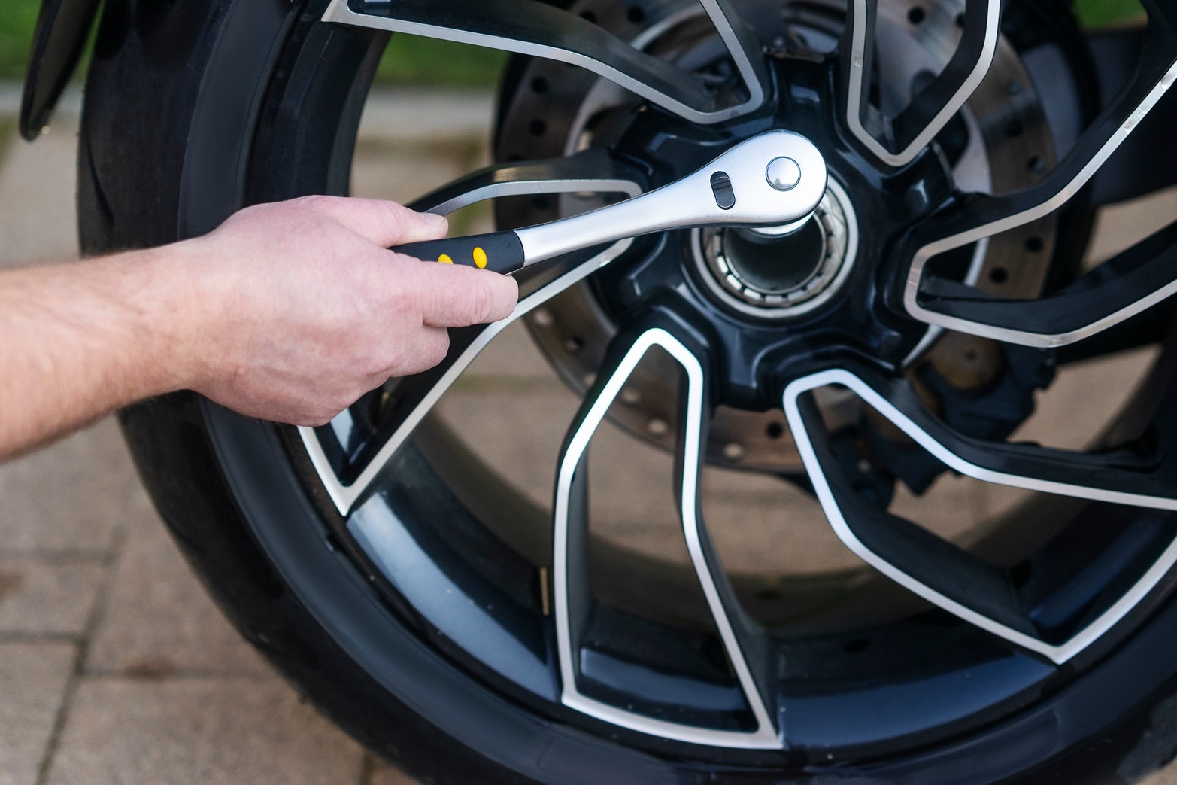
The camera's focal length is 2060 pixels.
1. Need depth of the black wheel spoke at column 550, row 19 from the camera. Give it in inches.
38.3
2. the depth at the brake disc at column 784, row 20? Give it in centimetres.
107.3
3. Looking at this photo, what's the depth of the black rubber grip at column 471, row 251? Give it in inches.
35.7
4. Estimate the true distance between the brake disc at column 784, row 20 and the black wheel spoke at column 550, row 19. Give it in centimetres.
15.3
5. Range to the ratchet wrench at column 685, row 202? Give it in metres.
0.943
